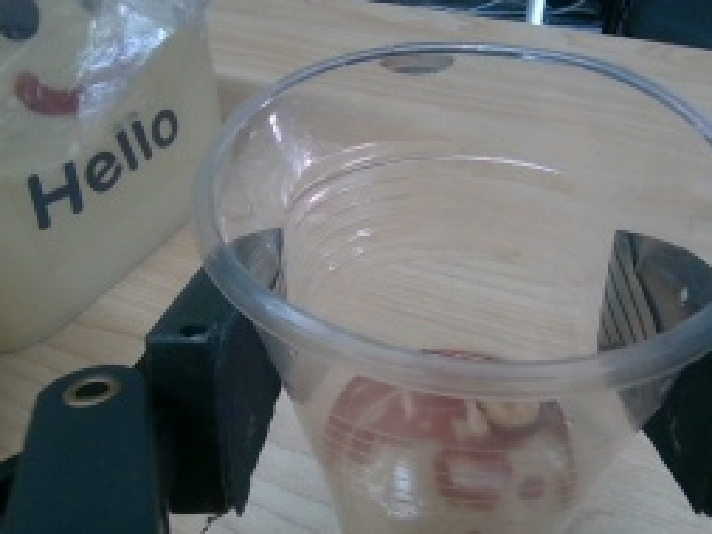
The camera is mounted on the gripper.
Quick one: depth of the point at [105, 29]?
7.8 inches
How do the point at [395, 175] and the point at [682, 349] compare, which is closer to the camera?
The point at [682, 349]
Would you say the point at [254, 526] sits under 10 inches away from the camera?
Yes
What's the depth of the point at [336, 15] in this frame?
17.8 inches
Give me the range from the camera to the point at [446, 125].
4.9 inches
